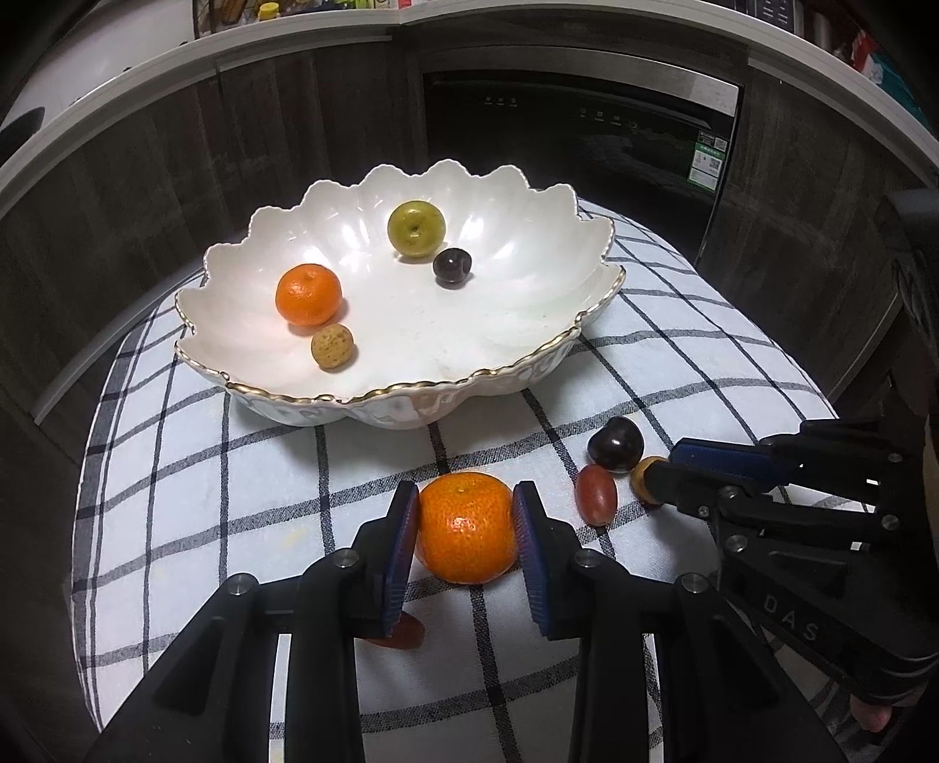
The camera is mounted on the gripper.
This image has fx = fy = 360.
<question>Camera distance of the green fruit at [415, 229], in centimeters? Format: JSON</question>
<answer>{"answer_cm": 25.5}</answer>
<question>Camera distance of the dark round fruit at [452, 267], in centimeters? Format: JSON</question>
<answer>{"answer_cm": 24.1}</answer>
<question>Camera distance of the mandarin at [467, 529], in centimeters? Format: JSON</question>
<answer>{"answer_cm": 11.7}</answer>
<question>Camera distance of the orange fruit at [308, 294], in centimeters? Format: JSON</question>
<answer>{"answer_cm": 20.9}</answer>
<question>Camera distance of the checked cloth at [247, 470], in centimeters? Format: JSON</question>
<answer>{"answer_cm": 17.0}</answer>
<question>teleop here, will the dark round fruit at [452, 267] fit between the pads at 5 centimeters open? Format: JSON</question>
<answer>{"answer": true}</answer>
